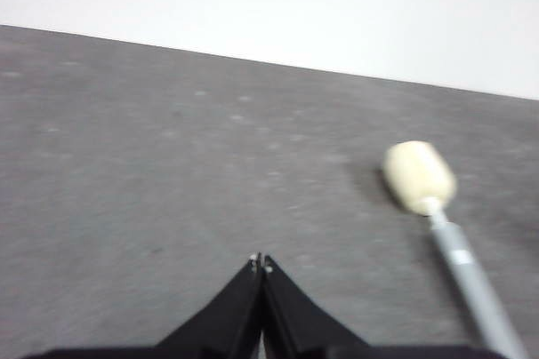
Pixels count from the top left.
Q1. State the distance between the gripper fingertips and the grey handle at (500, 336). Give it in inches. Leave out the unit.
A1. 9.4

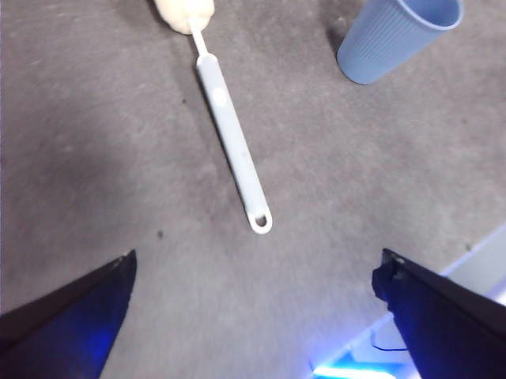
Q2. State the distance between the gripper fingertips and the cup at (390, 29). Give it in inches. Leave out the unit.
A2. 10.6

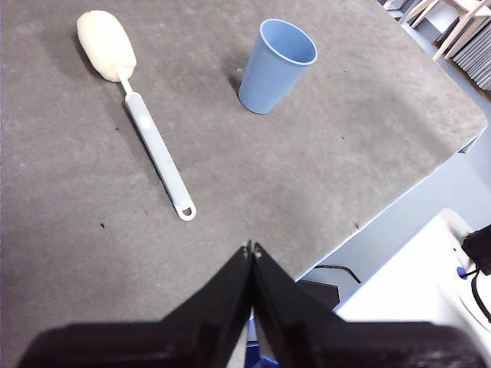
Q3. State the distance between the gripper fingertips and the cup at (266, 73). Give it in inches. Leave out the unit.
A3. 13.5

